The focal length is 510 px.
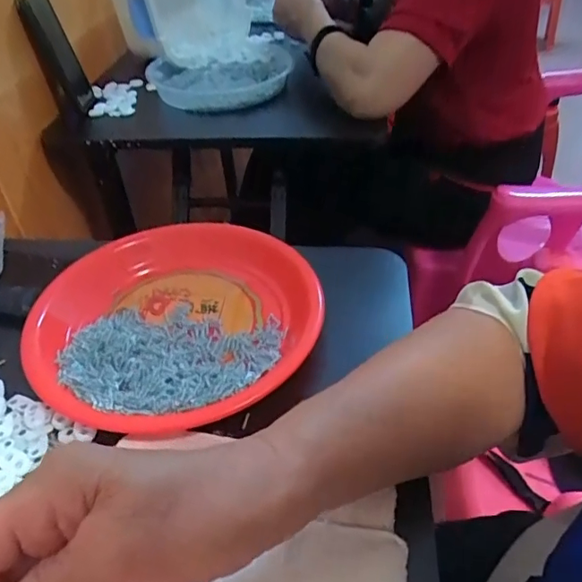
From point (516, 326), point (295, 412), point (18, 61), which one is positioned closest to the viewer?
point (295, 412)

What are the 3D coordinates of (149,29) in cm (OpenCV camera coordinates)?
(-22.4, -41.5, 81.7)

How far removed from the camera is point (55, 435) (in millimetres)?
350

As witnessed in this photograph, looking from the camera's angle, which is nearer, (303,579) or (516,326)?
(303,579)

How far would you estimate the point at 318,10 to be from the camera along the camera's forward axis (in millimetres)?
671

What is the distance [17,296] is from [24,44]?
0.403 metres

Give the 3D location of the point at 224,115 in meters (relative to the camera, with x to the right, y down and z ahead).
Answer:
(-0.100, -0.263, 0.773)

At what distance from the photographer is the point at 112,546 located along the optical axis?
7.01 inches

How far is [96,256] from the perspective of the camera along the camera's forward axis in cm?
46.3

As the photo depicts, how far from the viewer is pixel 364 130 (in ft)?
2.318

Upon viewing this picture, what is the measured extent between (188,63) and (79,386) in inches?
27.18

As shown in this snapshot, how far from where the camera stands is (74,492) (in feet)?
0.599

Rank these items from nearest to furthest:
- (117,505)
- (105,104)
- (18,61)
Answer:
(117,505) < (18,61) < (105,104)

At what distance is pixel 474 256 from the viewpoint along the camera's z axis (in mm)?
908

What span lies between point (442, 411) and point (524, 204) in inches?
24.11

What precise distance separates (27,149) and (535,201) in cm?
74.4

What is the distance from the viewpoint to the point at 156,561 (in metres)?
0.182

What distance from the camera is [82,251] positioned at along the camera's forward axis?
0.533 m

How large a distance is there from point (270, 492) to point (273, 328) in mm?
214

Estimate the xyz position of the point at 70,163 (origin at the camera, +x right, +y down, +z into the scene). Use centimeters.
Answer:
(-33.5, -19.4, 78.1)

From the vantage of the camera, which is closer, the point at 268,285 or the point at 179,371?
the point at 179,371

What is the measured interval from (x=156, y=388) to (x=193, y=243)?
172 mm

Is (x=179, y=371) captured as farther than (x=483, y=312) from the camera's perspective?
Yes
